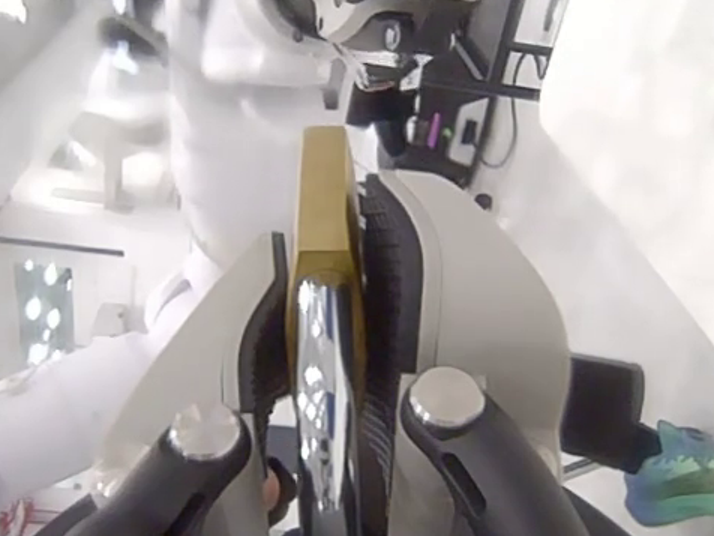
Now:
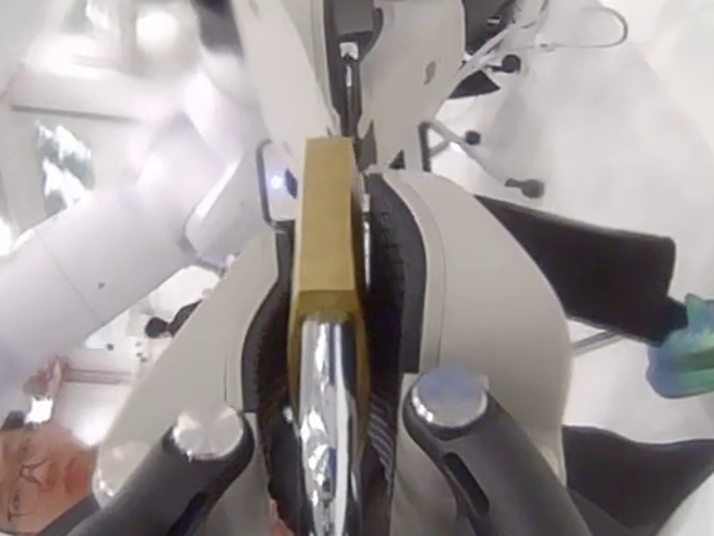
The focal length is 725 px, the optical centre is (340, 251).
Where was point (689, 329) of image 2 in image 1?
[663, 455]
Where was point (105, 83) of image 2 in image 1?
[90, 217]
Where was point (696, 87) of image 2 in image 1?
[637, 208]
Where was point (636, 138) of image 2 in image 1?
[604, 270]
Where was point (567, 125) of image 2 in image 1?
[538, 258]
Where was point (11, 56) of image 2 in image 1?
out of view
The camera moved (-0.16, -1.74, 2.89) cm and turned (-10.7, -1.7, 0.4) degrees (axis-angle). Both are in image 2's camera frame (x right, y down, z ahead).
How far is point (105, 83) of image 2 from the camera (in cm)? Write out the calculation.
Same point in image 1: (90, 217)
Lens distortion: small
Corrected for the turn = (90, 217) rotated by (10.7, 1.7, -0.4) degrees = (107, 81)
Disparity in x = 107 - 105 = 2 px, too small to triangulate
Depth: about 568.3 cm
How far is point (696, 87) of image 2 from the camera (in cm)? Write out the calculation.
Same point in image 1: (637, 208)
Lens distortion: too large to triangulate
Depth: about 37.5 cm
